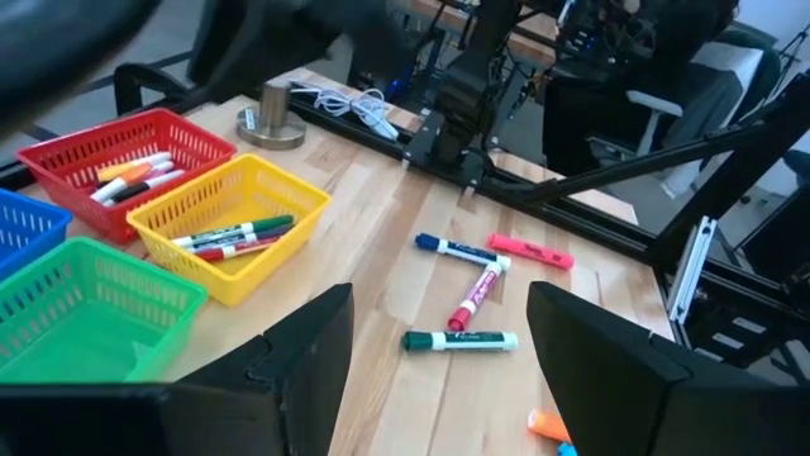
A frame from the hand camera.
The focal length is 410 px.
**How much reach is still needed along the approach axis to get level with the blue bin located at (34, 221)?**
20.9cm.

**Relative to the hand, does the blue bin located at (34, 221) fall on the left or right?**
Left.

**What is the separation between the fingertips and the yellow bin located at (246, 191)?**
40.5cm.

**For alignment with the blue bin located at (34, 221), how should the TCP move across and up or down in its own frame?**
Left by 30.8cm / down by 4.7cm.

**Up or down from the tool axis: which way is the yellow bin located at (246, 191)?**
Down.

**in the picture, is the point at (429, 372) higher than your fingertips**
No.

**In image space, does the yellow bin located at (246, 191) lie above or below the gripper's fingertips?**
Above.

